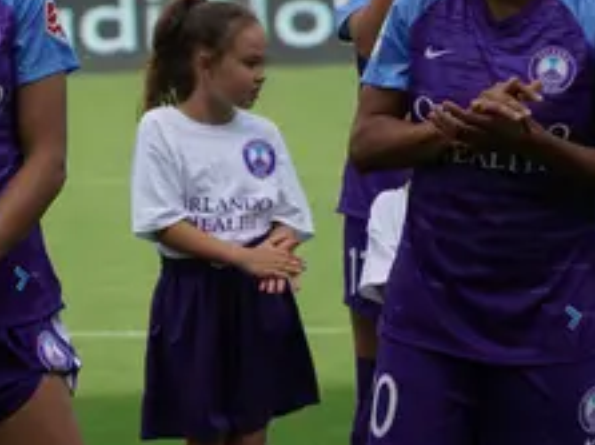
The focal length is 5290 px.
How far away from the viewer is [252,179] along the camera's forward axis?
48.1 feet

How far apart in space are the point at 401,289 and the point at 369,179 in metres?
3.73

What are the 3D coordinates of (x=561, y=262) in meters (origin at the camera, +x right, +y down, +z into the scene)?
(0.54, 0.08, 10.85)

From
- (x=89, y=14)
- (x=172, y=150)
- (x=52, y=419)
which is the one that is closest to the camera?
(x=52, y=419)

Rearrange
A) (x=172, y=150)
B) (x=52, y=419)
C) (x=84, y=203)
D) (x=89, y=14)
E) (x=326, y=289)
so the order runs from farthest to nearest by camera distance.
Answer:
(x=89, y=14) → (x=84, y=203) → (x=326, y=289) → (x=172, y=150) → (x=52, y=419)

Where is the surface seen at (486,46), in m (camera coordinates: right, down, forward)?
(0.39, -0.36, 10.85)

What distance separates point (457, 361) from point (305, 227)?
3.97 metres

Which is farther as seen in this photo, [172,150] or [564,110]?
[172,150]

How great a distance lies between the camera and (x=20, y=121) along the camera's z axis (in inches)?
422

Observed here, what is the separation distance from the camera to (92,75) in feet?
142

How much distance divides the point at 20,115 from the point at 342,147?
2464 cm

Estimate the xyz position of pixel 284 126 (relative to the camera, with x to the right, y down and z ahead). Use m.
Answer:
(-0.09, -0.67, 36.77)

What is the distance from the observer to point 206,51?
14.7 metres

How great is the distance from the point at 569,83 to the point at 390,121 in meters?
0.40

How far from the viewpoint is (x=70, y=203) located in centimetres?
3169

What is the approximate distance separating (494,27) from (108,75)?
32451mm

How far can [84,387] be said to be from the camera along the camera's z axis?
22.2 meters

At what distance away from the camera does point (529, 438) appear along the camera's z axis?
10.8 m

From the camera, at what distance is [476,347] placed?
10.8 meters

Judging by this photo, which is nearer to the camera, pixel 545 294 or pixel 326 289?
pixel 545 294

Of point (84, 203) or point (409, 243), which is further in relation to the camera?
point (84, 203)

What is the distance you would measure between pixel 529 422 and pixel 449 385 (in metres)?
0.18

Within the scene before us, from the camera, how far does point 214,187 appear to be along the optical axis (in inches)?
576
